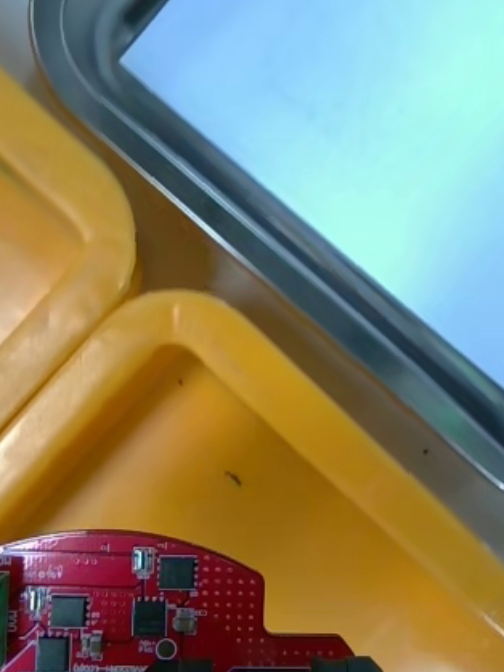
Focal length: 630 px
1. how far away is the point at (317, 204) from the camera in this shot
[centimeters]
About 23.5 cm.
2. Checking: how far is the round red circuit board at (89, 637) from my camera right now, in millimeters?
About 107 mm.
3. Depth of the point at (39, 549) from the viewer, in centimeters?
About 10.9 cm.
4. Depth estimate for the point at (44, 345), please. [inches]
About 6.6 in.
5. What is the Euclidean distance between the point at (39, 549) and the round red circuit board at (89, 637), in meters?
About 0.018 m.
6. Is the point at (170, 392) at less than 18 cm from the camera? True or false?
False.
